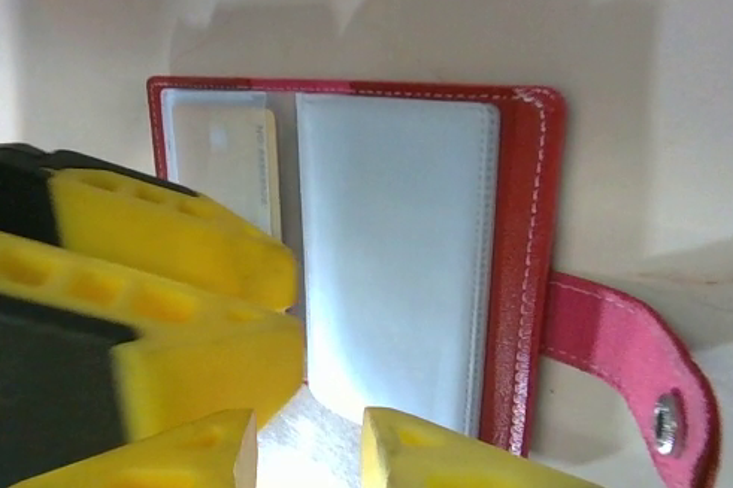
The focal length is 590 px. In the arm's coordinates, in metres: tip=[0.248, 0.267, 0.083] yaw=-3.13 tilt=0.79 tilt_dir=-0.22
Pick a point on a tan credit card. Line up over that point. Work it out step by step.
Tan credit card: at (251, 161)
Going straight down, the gripper lands at: (497, 317)
Gap right in the image ≈ -0.087 m
Gap up in the image ≈ 0.025 m
Image right, in the arm's axes = (cos(yaw), sin(yaw)) = (cos(-3.13), sin(-3.13)) = (-1.000, -0.012)
Image up, in the arm's axes = (-sin(yaw), cos(yaw)) = (0.012, -1.000)
Move = gap right × image right + gap up × image up = -0.087 × (-1.000, -0.012) + 0.025 × (0.012, -1.000) = (0.087, -0.024) m
Target = tip + move = (0.248, 0.267) + (0.087, -0.024) = (0.335, 0.243) m
Length of the move = √(0.087² + (-0.024)²) = 0.090 m
Lined up already (within 0.02 m)? 0.090 ≥ 0.02, so no
